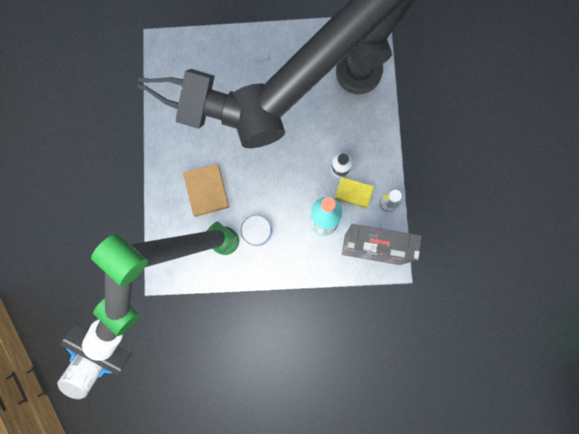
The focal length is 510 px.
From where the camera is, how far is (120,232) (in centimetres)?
213.5

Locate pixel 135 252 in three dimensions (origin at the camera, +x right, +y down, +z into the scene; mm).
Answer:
(-247, 56, 817)

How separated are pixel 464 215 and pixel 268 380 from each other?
103.8 cm

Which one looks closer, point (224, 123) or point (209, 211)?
point (224, 123)

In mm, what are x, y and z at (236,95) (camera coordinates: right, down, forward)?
(-115, -263, 1105)

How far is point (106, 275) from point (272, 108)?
1.617ft

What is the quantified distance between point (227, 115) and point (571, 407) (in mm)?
1780

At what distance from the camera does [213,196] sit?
4.613 feet

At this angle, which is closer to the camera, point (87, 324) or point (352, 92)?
point (352, 92)

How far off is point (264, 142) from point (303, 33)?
0.516 m

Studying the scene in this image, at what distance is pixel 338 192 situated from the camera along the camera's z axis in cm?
139.5

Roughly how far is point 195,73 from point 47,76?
147.8cm

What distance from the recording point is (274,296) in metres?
2.073

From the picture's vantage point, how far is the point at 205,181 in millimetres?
1413

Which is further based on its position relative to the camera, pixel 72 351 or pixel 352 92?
pixel 352 92

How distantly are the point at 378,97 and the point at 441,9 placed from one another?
1035 mm

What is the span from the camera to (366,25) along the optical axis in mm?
1023

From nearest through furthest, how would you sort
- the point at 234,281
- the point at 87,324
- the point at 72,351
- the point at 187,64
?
1. the point at 72,351
2. the point at 234,281
3. the point at 187,64
4. the point at 87,324

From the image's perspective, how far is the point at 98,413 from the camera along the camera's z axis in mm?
2031

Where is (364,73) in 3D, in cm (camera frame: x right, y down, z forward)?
(20.4, -39.1, 138.8)

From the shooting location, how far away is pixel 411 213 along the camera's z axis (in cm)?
210.3

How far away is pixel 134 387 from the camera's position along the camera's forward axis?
6.695 feet

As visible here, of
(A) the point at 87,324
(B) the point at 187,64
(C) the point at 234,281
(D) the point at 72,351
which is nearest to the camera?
(D) the point at 72,351
